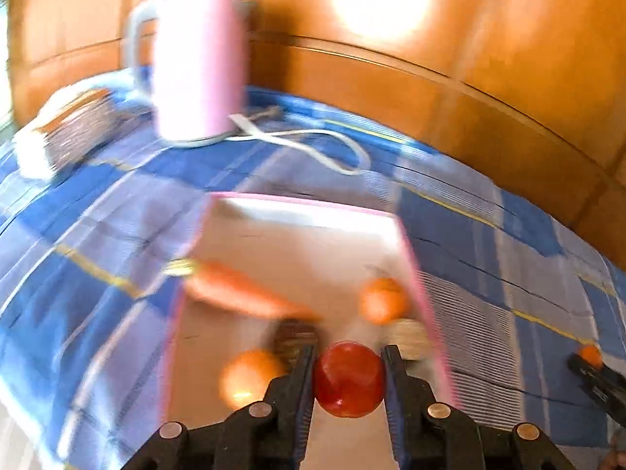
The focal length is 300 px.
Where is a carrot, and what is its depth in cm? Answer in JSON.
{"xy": [213, 283], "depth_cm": 18.8}
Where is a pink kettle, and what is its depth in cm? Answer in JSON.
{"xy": [200, 46], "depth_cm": 26.7}
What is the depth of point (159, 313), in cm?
20.1
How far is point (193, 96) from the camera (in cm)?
31.6
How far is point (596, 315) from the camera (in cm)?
36.7
